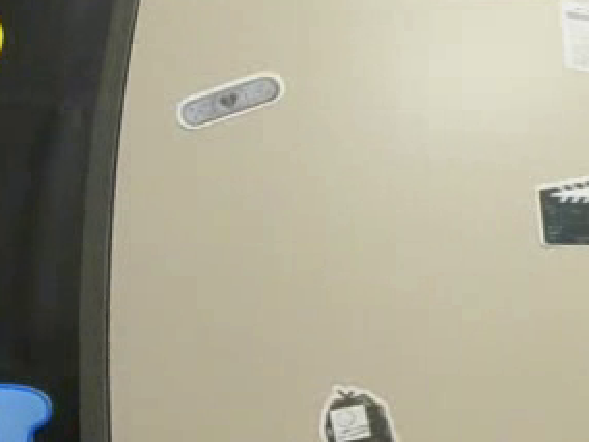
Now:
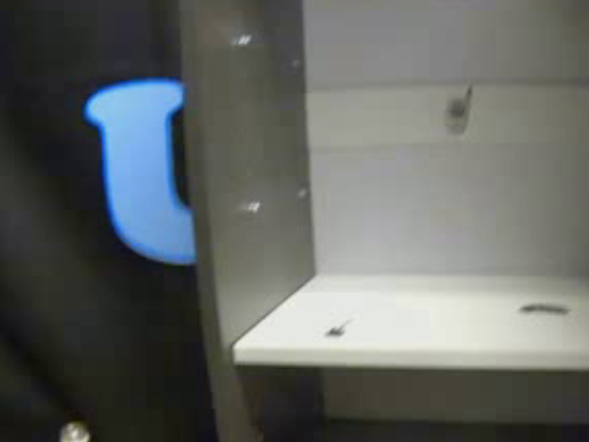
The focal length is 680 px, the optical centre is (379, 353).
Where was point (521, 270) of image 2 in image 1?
out of view
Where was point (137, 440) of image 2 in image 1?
out of view
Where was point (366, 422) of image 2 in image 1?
out of view
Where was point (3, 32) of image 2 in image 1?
out of view
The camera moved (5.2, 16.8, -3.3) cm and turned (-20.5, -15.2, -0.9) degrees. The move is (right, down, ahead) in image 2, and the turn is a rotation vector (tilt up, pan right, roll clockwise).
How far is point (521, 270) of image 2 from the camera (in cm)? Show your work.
Match in image 1: out of view, so can't triangulate
Depth by eye: about 74.1 cm
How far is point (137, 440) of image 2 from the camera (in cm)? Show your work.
Match in image 1: out of view, so can't triangulate
Depth by eye: about 96.0 cm
